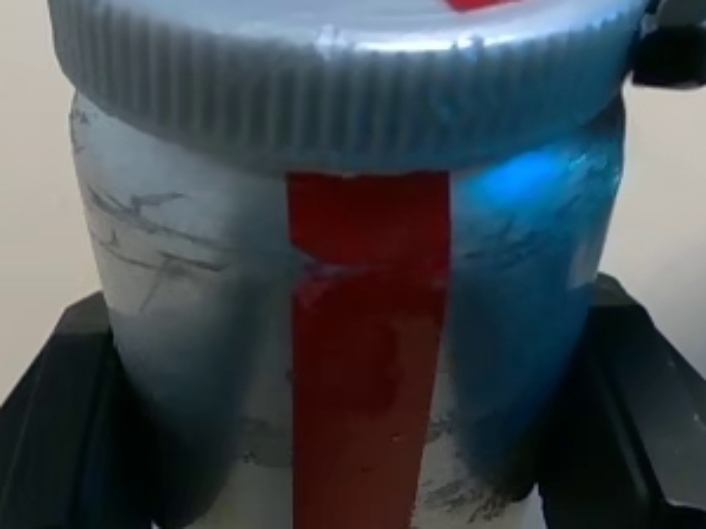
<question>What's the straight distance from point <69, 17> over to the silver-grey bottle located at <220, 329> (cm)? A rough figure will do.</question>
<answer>Somewhere around 3 cm.</answer>
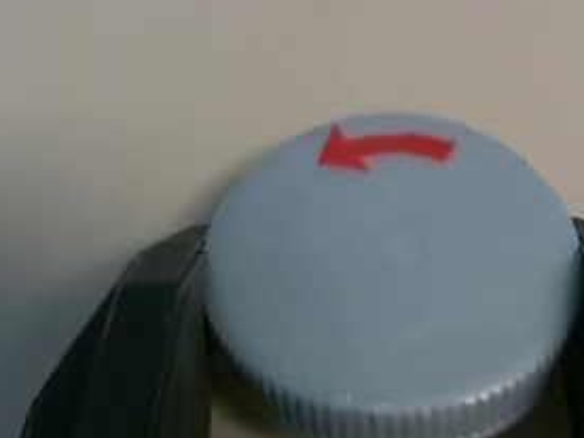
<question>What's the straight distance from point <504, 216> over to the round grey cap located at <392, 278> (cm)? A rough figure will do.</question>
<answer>Somewhere around 2 cm.</answer>
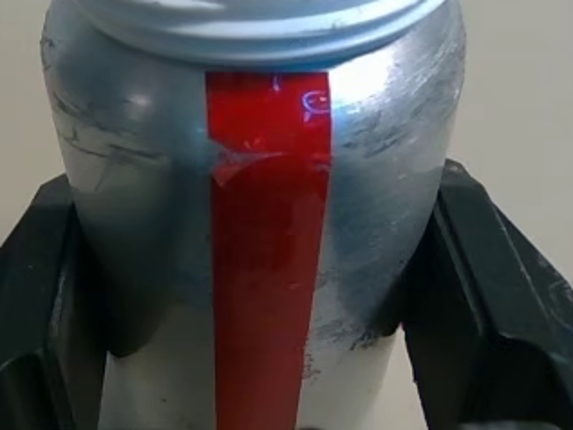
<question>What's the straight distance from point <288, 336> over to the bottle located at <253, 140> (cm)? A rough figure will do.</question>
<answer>Somewhere around 3 cm.</answer>
